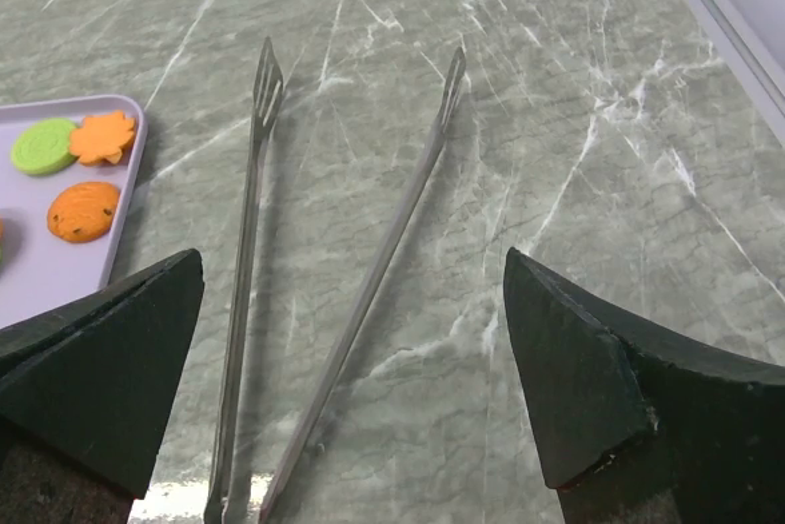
Pulling the orange cookie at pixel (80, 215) to centre it in the picture: is the trailing edge its right or left side?
Answer: left
Is the gripper's left side, from the camera's view, the side facing the orange cookie?
Answer: yes
